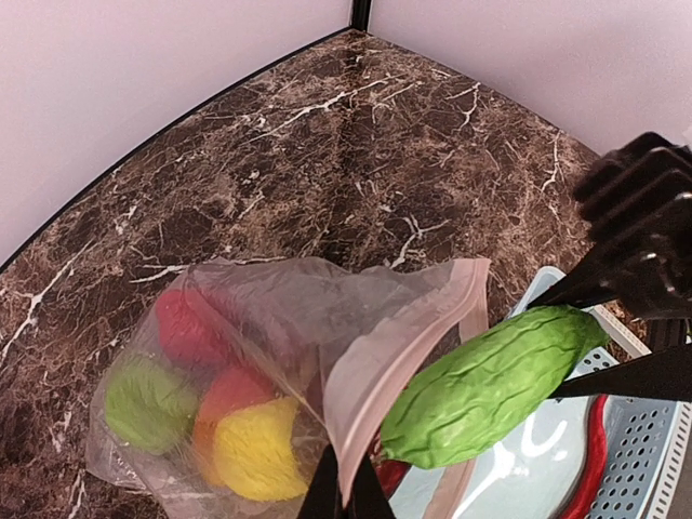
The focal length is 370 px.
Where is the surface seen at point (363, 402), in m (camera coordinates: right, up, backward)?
(0.006, -0.033, -0.082)

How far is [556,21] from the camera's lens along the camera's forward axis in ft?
1.555

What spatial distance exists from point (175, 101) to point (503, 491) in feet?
2.085

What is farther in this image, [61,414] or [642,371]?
[61,414]

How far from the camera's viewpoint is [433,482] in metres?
0.269

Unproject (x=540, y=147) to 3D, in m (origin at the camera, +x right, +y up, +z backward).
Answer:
(0.330, 0.184, -0.521)

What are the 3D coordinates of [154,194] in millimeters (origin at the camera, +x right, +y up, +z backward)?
(-225, 82, -415)

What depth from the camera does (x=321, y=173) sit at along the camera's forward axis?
44.8cm

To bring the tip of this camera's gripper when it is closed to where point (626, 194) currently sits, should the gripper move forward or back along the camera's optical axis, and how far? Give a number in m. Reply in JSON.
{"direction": "back", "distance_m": 0.038}

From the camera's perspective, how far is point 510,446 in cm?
29.1

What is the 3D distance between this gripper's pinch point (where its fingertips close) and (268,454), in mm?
138

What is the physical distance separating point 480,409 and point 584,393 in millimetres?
53

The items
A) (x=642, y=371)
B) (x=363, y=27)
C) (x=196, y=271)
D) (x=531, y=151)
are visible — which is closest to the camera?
(x=642, y=371)

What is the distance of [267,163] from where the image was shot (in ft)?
1.478

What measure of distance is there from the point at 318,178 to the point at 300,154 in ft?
0.164

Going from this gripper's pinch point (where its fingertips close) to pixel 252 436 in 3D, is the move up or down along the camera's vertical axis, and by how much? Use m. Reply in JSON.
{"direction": "down", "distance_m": 0.056}

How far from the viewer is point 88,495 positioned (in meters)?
0.238

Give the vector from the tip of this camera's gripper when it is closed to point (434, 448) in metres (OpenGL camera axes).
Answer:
(0.029, -0.006, -0.015)

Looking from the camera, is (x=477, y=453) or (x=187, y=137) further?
(x=187, y=137)

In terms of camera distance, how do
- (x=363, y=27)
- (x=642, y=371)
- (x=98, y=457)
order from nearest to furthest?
(x=642, y=371)
(x=98, y=457)
(x=363, y=27)

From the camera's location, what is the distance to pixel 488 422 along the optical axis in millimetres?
112

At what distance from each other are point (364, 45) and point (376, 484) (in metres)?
0.740

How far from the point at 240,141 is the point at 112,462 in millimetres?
409

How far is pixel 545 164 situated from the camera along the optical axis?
49.9 centimetres

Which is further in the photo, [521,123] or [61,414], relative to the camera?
[521,123]

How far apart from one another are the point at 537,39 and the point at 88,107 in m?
0.728

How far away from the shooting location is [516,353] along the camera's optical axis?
0.408 ft
